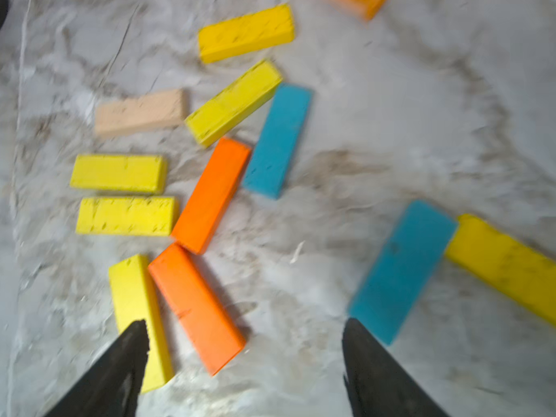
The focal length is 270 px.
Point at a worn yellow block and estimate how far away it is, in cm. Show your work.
Position in the image: (257, 31)
Opposite edges: (199, 46), (293, 21)
Apparent size = √((293 − 199)² + (46 − 21)²) = 97 px
Actual size ≈ 9.1 cm
Depth = focal length × actual size ÷ apparent size = 270 × 9.1 ÷ 97 = 25.3 cm
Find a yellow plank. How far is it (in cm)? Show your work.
Position in the image: (128, 216)
Opposite edges: (126, 197), (126, 234)
Apparent size = 234 − 197 = 37 px
Actual size ≈ 3.0 cm
Depth = focal length × actual size ÷ apparent size = 270 × 3.0 ÷ 37 = 21.9 cm
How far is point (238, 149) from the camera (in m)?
0.228
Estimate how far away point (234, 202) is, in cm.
23.2
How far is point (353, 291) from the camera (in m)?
0.195
